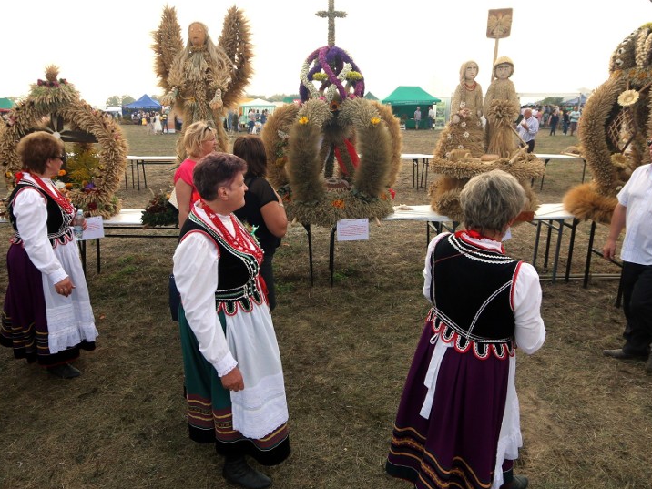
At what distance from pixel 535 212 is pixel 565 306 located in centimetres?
107

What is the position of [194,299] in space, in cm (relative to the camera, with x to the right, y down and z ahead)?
(-52, 22, 190)

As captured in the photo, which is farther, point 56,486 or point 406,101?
point 406,101

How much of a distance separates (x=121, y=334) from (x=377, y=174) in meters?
2.82

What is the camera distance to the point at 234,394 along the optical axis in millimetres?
2219

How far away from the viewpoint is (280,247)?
21.9ft

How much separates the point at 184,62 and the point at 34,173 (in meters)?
2.98

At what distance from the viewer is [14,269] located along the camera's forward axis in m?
3.23

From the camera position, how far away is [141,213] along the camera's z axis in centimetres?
544

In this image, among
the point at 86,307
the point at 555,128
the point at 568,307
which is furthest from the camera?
the point at 555,128

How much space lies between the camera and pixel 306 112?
14.9ft

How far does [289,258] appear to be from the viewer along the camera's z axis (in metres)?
6.24

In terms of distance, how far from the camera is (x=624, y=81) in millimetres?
4392

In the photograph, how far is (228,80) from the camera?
571 cm

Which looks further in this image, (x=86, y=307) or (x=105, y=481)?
(x=86, y=307)

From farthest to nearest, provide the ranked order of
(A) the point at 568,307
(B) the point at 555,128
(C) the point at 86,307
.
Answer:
1. (B) the point at 555,128
2. (A) the point at 568,307
3. (C) the point at 86,307

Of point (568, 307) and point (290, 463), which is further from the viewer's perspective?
point (568, 307)

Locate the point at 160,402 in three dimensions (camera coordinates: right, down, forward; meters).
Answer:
(-1.14, 1.10, 3.33)

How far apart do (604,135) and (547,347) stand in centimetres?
216

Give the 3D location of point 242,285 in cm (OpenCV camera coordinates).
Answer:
(-37, 18, 211)

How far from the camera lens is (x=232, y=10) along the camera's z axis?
561 centimetres

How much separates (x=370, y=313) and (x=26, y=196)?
118 inches

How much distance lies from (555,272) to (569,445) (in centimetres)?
276
